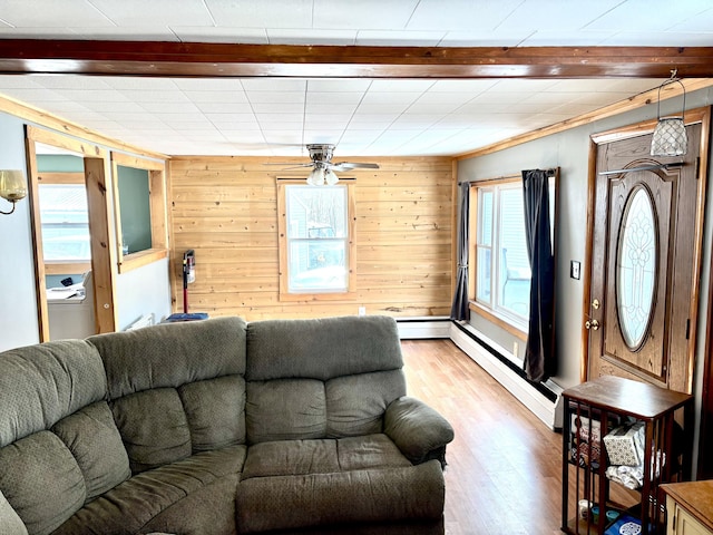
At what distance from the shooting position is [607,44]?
2.06m

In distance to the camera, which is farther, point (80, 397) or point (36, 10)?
point (80, 397)

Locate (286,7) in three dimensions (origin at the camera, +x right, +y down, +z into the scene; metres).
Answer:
(-0.23, -0.87, 1.67)

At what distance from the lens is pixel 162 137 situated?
4.43 meters

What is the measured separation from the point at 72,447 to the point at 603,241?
3.35 m

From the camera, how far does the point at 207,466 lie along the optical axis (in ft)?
8.45

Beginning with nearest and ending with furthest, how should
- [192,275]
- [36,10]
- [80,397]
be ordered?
[36,10], [80,397], [192,275]

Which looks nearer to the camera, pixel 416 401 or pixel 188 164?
pixel 416 401

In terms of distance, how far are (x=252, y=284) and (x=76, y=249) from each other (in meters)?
2.78

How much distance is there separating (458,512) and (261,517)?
1.21 m

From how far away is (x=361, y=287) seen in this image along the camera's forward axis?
6.63 metres

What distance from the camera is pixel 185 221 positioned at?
20.7ft

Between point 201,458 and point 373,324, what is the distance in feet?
4.09

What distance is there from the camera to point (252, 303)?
6504mm

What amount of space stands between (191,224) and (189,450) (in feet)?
13.4

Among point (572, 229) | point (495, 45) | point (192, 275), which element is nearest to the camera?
point (495, 45)

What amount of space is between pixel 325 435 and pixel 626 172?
2459 millimetres

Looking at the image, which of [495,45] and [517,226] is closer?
[495,45]

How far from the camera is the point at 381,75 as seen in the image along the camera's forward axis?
2176 millimetres

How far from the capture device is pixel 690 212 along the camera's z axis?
2.62 metres

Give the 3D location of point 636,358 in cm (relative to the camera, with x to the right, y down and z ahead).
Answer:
(174, 56, 310)

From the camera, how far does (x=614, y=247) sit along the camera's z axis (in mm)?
3311

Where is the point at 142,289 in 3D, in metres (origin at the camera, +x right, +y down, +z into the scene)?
(-2.31, 0.23, 5.37)
